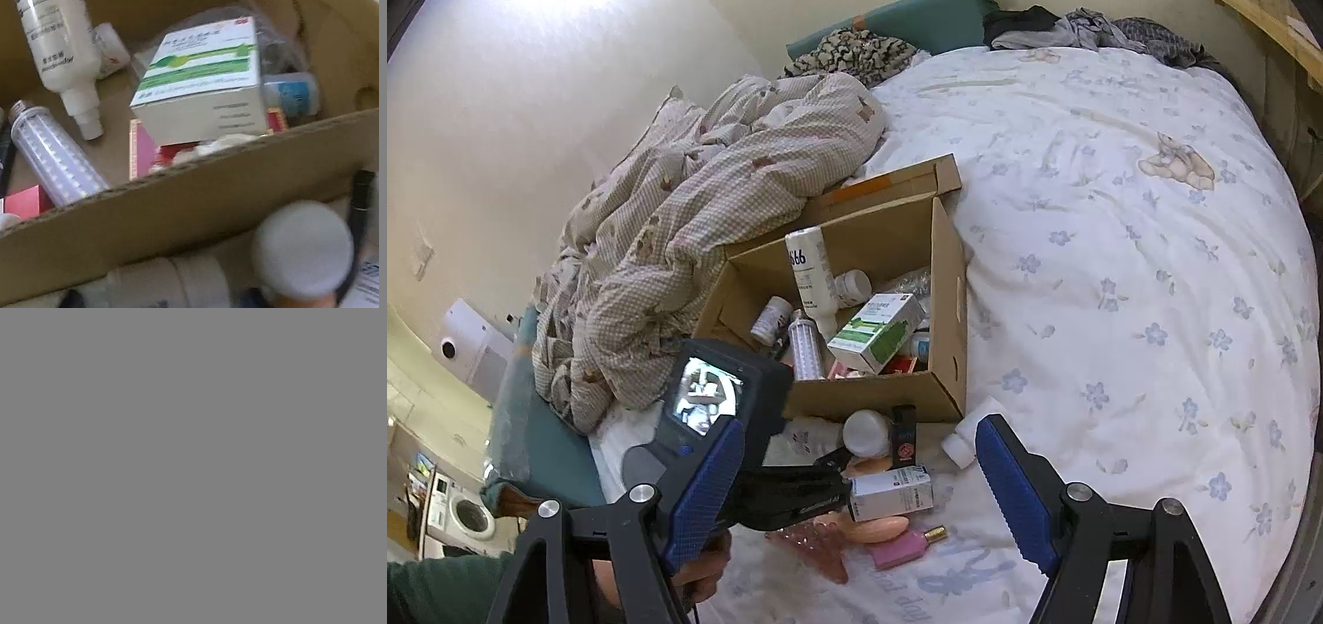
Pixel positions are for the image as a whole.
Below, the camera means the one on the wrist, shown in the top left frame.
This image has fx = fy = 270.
Which has the larger depth value, the white-capped jar at (302, 249) or the LED bulb at (56, 157)?
=> LED bulb
Which has the larger depth value, the small white bottle at (167, 307) or the open cardboard box at (118, 227)?
=> small white bottle
Which has the larger depth value, the tall white bottle at (52, 19) or the spot at (59, 118)?
=> spot at (59, 118)
Which has the larger depth value, the green-and-white carton at (202, 81) or the spot at (146, 184)?
=> green-and-white carton at (202, 81)
Which has the larger depth value, the spot at (218, 236) or the spot at (273, 120)?
=> spot at (273, 120)
Which has the larger depth value, the spot at (221, 87) or the spot at (339, 196)?
=> spot at (339, 196)
